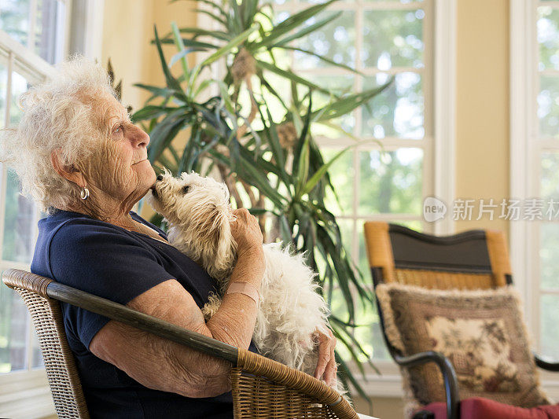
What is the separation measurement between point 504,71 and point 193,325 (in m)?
3.03

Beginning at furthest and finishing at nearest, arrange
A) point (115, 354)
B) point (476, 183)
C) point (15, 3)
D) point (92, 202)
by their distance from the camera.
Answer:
point (476, 183)
point (15, 3)
point (92, 202)
point (115, 354)

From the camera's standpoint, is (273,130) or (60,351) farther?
(273,130)

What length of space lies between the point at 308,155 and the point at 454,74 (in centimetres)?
148

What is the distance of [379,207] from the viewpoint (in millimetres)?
3561

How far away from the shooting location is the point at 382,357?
137 inches

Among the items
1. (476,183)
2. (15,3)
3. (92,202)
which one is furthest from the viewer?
(476,183)

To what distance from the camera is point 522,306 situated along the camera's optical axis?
9.20 ft

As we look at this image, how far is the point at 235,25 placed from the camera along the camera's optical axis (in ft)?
8.71

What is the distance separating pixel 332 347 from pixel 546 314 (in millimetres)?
2511

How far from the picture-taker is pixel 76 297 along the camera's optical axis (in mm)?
974

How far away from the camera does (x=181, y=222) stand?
1231mm

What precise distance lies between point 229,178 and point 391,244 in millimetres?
847

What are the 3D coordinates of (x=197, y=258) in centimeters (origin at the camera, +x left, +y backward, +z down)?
(18, -126, 10)

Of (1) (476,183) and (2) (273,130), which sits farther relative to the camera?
(1) (476,183)

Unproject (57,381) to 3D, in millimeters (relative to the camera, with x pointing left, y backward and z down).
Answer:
(454, -1193, 351)

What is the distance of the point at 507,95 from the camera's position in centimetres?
345

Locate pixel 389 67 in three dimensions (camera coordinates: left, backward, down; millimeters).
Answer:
(-683, -3621, -879)

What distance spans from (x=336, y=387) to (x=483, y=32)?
2.77 m

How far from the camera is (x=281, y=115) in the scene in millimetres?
3615

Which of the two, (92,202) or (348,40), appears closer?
(92,202)

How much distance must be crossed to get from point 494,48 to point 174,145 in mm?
1999

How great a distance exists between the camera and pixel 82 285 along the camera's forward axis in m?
1.04
